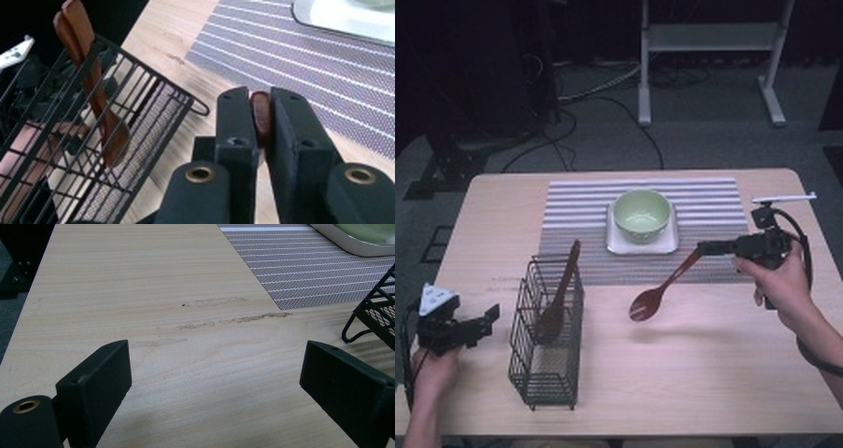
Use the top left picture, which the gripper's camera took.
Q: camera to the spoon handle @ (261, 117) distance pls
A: I'd estimate 10cm.
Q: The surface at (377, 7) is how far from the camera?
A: I'd estimate 26cm.
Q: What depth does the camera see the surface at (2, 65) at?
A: Depth: 43cm.
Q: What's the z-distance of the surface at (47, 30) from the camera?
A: It's 111cm away.
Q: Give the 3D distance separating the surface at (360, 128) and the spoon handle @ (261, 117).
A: I'd say 16cm.
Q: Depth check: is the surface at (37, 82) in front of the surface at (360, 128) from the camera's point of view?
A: No.
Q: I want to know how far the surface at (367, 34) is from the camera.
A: It's roughly 25cm from the lens.
